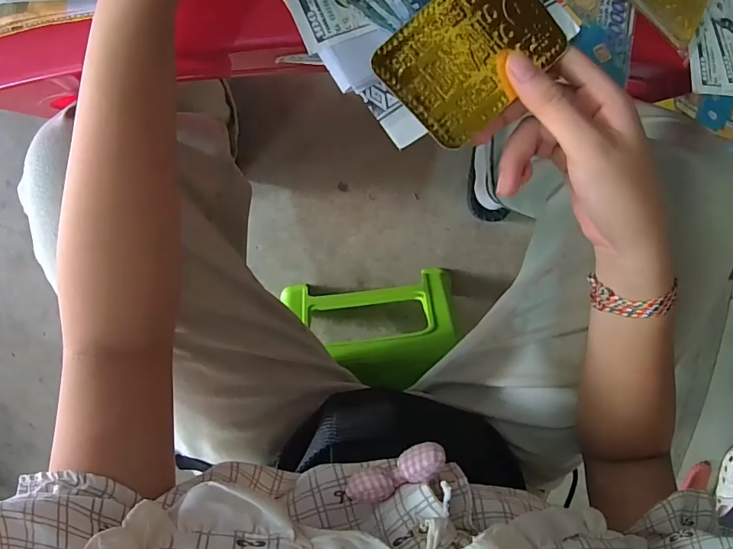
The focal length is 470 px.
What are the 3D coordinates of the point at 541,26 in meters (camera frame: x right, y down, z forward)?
(0.097, -0.133, 0.217)

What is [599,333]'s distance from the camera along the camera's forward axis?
293mm

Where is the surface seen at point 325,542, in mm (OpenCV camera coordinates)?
(-17, 120, 186)

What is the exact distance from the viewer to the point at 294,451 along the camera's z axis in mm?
368

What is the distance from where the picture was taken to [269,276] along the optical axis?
0.79 metres

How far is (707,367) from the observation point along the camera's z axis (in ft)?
2.88

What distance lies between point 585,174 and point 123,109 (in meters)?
0.22

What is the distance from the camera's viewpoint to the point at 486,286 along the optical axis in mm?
791

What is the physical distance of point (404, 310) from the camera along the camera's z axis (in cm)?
79.2

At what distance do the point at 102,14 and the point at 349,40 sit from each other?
4.90 inches

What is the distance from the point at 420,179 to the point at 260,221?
269mm

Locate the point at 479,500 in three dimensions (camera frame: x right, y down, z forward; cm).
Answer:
(6.4, 12.7, 23.7)

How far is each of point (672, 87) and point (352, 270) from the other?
0.57m

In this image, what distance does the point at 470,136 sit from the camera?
0.24 metres

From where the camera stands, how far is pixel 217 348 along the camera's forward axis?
1.059 feet

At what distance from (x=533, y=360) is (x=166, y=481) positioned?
0.30m

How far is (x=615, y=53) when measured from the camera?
0.23 metres
